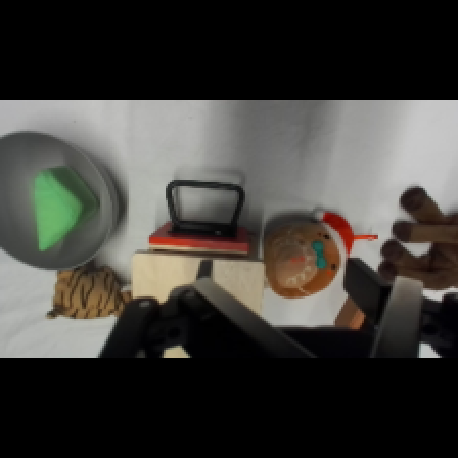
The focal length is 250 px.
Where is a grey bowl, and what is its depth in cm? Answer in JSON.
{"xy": [97, 164], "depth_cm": 31.5}
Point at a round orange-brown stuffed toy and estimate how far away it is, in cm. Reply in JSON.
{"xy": [301, 256], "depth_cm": 31.7}
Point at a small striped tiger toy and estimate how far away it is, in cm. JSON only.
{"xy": [86, 291], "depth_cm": 33.9}
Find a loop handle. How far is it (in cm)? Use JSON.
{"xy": [205, 209], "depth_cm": 37.7}
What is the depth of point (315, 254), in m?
0.328
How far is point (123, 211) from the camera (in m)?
0.380
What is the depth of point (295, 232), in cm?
34.0
